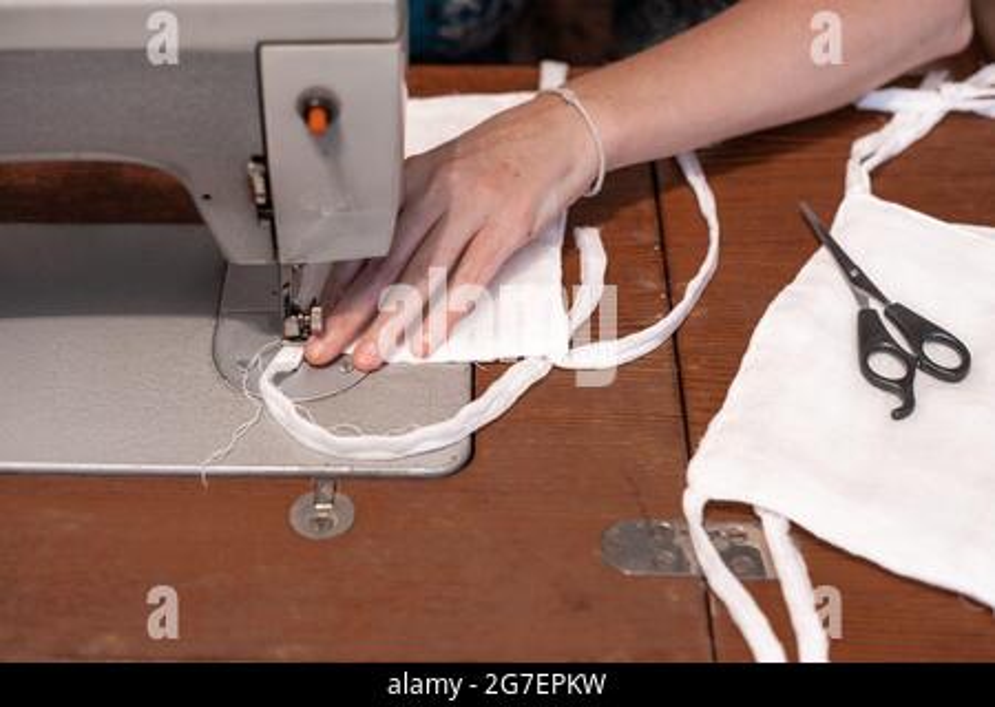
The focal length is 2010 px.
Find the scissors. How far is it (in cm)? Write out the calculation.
Location: (883, 339)
Endpoints: (799, 204), (943, 381)
Apparent span = √((943 - 799)² + (381 - 204)²) = 228 px
Physical span ≈ 11.6 cm
Depth = focal length × physical span / apparent span = 2010 × 11.6 / 228 = 102.3 cm
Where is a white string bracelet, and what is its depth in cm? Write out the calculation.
Location: (593, 135)
Endpoints: (564, 87), (600, 193)
Apparent span = √((600 - 564)² + (193 - 87)²) = 112 px
Physical span ≈ 6.2 cm
Depth = focal length × physical span / apparent span = 2010 × 6.2 / 112 = 111.3 cm
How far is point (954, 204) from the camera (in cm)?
113.3
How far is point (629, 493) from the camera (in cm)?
96.8
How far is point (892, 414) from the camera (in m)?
0.986
